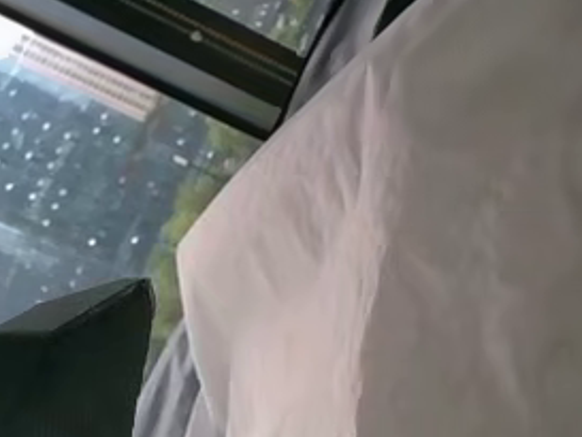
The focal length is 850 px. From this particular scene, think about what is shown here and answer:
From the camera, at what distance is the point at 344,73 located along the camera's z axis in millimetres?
159

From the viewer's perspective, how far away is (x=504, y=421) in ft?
0.345

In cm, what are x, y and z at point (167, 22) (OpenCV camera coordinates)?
(-13.0, -20.8, 91.4)

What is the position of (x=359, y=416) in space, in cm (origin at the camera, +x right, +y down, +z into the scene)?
(1.0, 2.8, 11.7)

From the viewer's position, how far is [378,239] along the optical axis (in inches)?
5.15

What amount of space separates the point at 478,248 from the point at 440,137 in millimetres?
22

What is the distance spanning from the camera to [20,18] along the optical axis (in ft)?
3.078

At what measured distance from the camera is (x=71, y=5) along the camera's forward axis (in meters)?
0.901

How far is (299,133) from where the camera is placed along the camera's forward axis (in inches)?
6.68

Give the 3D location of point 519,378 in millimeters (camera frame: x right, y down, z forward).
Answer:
(29, 21, 106)

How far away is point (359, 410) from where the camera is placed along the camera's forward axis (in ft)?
0.384

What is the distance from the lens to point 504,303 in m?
0.113

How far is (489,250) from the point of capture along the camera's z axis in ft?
0.391
